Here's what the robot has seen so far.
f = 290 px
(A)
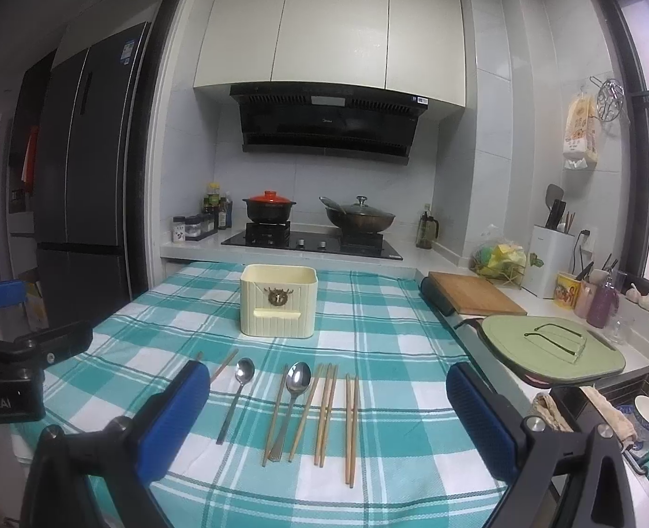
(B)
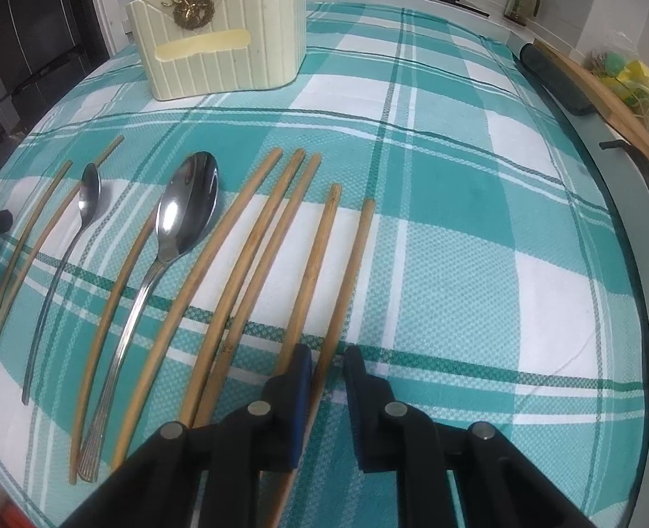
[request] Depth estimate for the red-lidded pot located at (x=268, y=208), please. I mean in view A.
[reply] about 122.1 centimeters
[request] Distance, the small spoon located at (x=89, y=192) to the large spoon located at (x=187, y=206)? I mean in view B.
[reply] about 9.1 centimeters
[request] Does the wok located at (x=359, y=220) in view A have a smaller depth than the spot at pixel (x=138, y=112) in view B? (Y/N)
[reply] N
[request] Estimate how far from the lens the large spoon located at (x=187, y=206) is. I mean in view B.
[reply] about 13.9 centimeters
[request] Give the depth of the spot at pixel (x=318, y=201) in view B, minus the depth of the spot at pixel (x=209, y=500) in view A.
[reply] -4.8 centimeters
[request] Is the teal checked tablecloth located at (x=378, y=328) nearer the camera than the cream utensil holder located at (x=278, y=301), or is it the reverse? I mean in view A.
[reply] the cream utensil holder
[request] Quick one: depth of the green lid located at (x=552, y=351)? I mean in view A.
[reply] about 41.3 centimeters
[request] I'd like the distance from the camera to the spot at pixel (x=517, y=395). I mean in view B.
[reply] about 10.9 centimeters
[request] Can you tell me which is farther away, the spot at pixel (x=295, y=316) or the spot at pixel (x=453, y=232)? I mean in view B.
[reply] the spot at pixel (x=453, y=232)
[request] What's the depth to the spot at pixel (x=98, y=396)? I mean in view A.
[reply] about 31.0 centimeters
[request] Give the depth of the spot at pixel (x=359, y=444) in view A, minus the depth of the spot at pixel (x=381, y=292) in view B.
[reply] 18.7 centimeters
